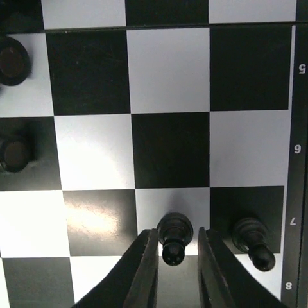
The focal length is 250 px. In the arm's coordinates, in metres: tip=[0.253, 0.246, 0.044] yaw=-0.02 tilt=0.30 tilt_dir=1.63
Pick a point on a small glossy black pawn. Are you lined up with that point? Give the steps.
Small glossy black pawn: pixel (174, 226)
Spot straight below the gripper: (177, 244)
Offset right in the picture ≈ -0.001 m
Offset up in the picture ≈ 0.004 m
Picture right, in the arm's axes = (cos(yaw), sin(yaw)) = (cos(-0.02), sin(-0.02)) = (1.000, -0.020)
Picture up, in the arm's axes = (-sin(yaw), cos(yaw)) = (0.020, 1.000)
Move = offset right · picture right + offset up · picture up = -0.001 · (1.000, -0.020) + 0.004 · (0.020, 1.000) = (-0.001, 0.004) m
Goal = tip + move = (0.253, 0.246) + (-0.001, 0.004) = (0.252, 0.250) m
Distance to move = √((-0.001)² + 0.004²) = 0.004 m
Lined up (within 0.02 m)? 0.004 < 0.02, so yes
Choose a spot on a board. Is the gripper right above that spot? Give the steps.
Board: pixel (168, 83)
Spot straight below the gripper: (177, 244)
Offset right in the picture ≈ -0.004 m
Offset up in the picture ≈ 0.061 m
Picture right, in the arm's axes = (cos(yaw), sin(yaw)) = (cos(-0.02), sin(-0.02)) = (1.000, -0.020)
Picture up, in the arm's axes = (-sin(yaw), cos(yaw)) = (0.020, 1.000)
Move = offset right · picture right + offset up · picture up = -0.004 · (1.000, -0.020) + 0.061 · (0.020, 1.000) = (-0.003, 0.061) m
Goal = tip + move = (0.253, 0.246) + (-0.003, 0.061) = (0.250, 0.307) m
Distance to move = √((-0.003)² + 0.061²) = 0.061 m
Lined up (within 0.02 m)? 0.061 ≥ 0.02, so no
